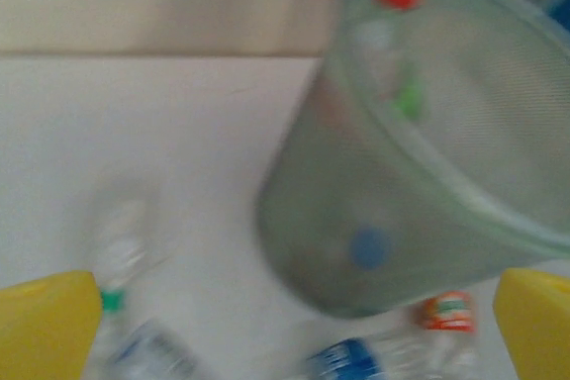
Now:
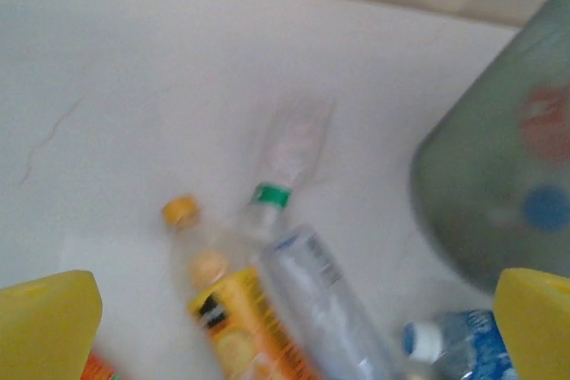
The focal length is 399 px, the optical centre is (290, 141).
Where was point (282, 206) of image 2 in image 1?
[116, 310]
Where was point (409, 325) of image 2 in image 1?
out of view
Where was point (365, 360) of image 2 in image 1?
out of view
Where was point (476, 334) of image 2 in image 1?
[336, 371]
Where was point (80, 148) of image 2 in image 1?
out of view
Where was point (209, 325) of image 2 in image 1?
out of view
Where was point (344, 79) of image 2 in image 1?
[172, 143]
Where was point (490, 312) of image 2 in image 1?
[349, 343]
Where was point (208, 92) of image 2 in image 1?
[12, 195]
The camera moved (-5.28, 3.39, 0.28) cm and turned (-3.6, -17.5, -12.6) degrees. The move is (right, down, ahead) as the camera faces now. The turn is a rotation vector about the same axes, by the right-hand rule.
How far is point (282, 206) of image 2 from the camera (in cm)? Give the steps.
Same point in image 1: (116, 310)
Lens distortion: small
With the camera's turn undone = (116, 310) rotated by (3.6, 17.5, 12.6) degrees = (223, 243)
Shift in x = 223 - 282 = -59 px
Pixels from centre = 223 - 290 = -67 px
Depth = (focal length * move right - pixels from centre * move ahead) / shift = (399 * (-5.28) - (-67) * 0.28) / (-59) = (-2106.72 - (-18.76)) / (-59) = -2087.96 / (-59) = 35.4 cm
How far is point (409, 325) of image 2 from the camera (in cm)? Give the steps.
Same point in image 1: out of view, so can't triangulate
Estimated depth ≈ 34.1 cm
